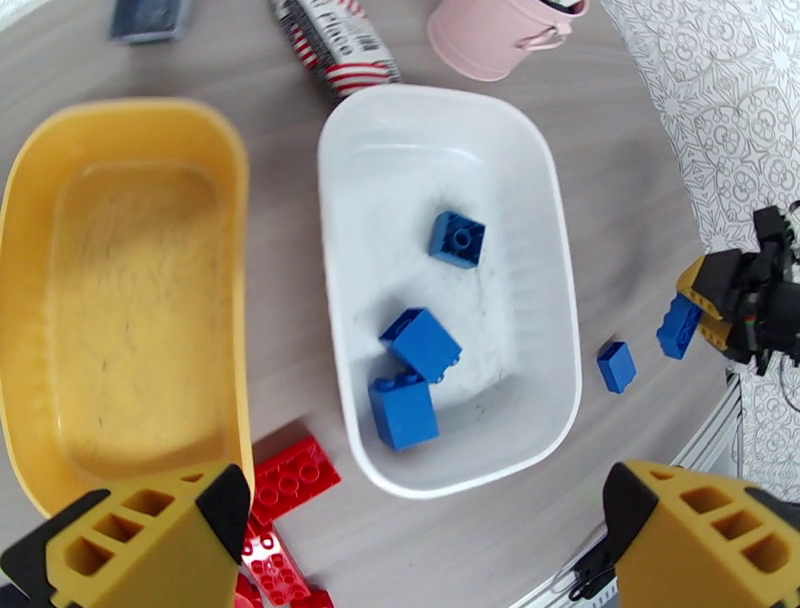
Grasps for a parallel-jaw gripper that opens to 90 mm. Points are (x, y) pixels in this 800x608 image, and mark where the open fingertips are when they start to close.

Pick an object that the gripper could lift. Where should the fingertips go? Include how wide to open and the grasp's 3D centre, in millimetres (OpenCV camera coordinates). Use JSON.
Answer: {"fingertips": [[447, 283], [449, 206]], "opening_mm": 57, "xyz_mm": [25, -36, 304]}

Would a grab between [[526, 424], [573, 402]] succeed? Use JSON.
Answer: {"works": false, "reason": "finger_hits_object"}

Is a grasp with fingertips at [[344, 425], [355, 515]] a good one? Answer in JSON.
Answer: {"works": false, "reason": "finger_hits_object"}

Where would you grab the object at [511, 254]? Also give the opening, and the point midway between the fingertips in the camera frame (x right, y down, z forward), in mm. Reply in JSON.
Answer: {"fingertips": [[287, 285], [353, 284]], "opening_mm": 39, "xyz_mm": [-52, -5, 236]}

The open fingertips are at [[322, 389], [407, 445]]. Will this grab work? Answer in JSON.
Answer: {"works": false, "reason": "slips"}

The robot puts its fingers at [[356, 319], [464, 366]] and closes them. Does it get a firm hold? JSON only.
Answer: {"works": true}

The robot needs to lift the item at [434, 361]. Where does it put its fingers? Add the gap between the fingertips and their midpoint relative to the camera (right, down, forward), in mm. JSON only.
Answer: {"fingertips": [[362, 340], [438, 386]], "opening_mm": 64, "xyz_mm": [-8, 47, 280]}

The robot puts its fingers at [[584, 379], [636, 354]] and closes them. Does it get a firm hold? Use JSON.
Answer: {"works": true}

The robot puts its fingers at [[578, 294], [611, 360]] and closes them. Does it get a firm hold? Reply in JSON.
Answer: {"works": false, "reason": "finger_hits_object"}

